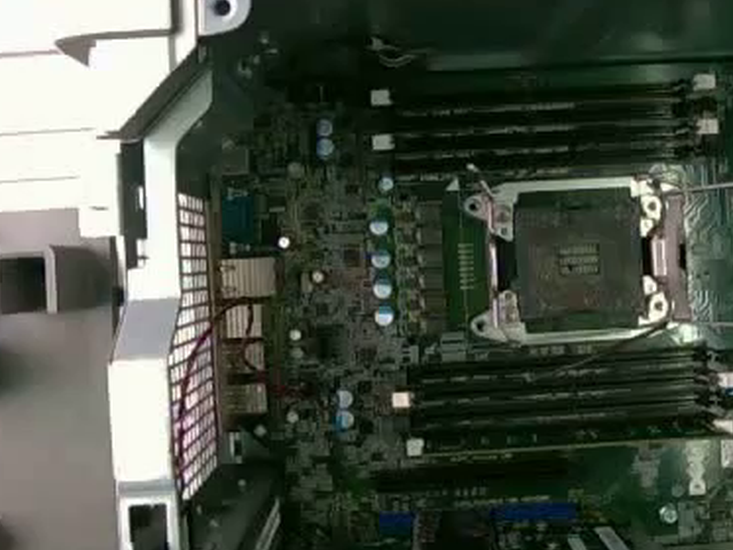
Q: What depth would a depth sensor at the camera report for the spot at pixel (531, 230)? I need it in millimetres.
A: approx. 358 millimetres
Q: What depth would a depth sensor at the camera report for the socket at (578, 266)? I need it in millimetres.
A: approx. 358 millimetres
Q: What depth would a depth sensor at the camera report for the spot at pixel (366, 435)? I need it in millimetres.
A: approx. 364 millimetres
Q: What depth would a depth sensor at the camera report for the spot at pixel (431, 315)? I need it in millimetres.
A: approx. 362 millimetres
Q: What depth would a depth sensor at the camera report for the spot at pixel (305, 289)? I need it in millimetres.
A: approx. 363 millimetres
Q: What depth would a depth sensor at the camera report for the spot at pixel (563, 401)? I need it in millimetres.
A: approx. 360 millimetres
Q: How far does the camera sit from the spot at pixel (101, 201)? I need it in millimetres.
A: approx. 230 millimetres
